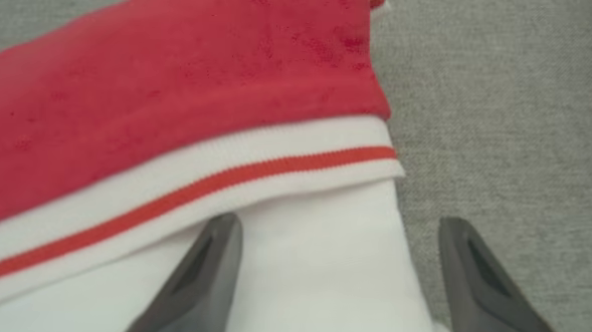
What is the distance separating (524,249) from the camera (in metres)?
0.12

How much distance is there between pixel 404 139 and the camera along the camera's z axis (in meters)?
0.14

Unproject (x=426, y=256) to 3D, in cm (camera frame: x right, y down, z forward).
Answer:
(3.1, 2.2, 11.6)

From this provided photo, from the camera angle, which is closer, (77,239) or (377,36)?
(77,239)

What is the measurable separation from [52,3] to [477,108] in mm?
153

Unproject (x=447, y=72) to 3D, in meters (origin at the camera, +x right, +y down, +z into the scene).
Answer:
(0.048, -0.030, 0.156)

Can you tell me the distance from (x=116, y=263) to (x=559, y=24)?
0.535ft

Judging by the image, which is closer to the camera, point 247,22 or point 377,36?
point 247,22

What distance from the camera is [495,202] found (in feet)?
0.41

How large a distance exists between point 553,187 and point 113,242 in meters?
0.11

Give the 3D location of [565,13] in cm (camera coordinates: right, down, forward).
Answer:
(9.8, -5.5, 17.6)

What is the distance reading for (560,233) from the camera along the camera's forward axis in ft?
0.39

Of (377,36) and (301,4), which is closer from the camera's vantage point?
(301,4)

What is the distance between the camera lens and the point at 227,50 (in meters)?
0.12

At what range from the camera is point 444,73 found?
0.16 m

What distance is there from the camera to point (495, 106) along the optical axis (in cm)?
14.6

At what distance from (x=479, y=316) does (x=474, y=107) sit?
84 millimetres

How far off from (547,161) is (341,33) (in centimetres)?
6.7

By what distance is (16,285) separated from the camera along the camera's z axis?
10.3cm

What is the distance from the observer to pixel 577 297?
110 mm

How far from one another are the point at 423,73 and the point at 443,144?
0.097 feet
